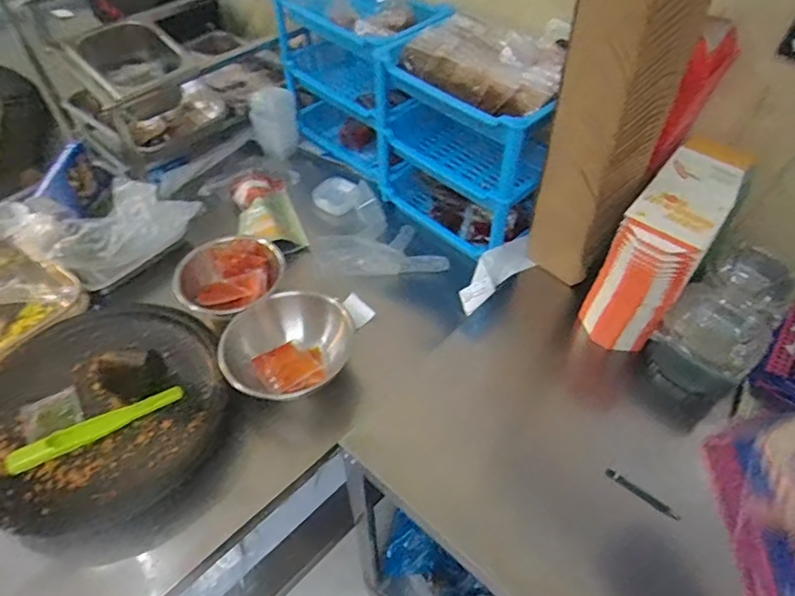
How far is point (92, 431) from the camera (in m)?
0.732
